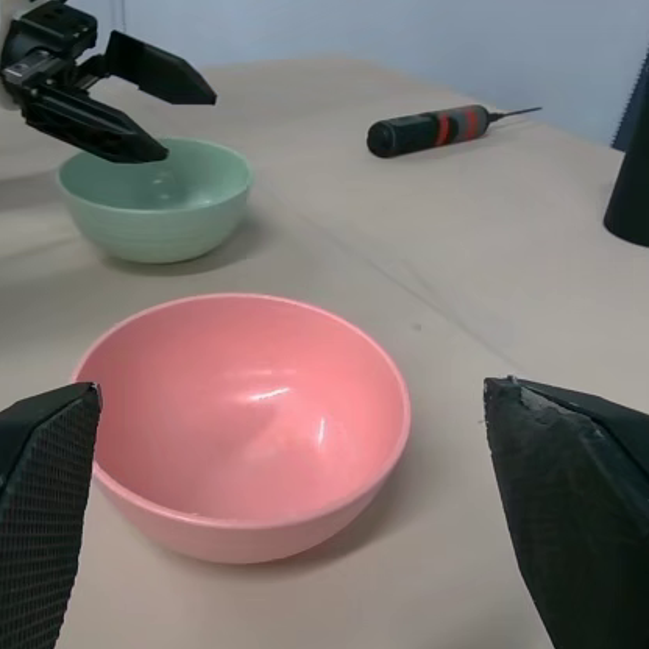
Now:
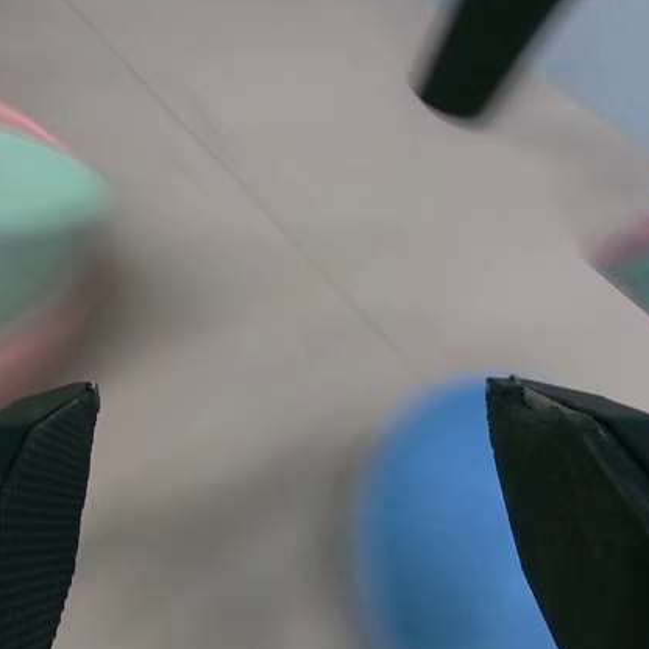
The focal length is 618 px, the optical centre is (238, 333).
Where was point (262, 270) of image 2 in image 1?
hidden
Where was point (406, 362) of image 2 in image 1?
out of view
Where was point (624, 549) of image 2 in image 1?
on the gripper
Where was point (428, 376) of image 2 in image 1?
out of view
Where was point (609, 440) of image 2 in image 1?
on the gripper
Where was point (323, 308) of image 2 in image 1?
hidden
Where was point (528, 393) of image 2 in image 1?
on the gripper
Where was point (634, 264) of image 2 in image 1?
out of view
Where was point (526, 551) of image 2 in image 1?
on the gripper
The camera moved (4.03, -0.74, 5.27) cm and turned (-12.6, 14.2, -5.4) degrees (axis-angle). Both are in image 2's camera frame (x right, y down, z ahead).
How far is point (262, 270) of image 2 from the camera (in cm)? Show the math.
Same point in image 1: hidden, so can't triangulate
Estimated depth ~ 29.7 cm
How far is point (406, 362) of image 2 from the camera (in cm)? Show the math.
Same point in image 1: out of view, so can't triangulate
Estimated depth ~ 28.2 cm
